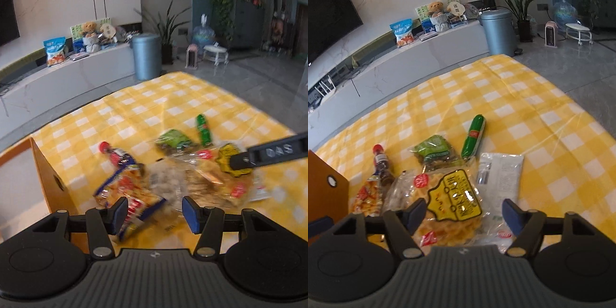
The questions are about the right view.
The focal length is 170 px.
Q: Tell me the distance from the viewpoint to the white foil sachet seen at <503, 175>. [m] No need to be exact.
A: around 0.23 m
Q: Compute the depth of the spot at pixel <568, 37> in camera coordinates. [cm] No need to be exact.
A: around 135 cm
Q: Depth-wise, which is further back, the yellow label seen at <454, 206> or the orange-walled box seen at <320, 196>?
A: the orange-walled box
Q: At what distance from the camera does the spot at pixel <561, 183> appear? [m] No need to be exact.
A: around 0.21 m
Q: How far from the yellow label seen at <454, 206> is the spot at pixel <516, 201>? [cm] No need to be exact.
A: around 8 cm
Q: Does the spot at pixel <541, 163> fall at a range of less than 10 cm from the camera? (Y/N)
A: N
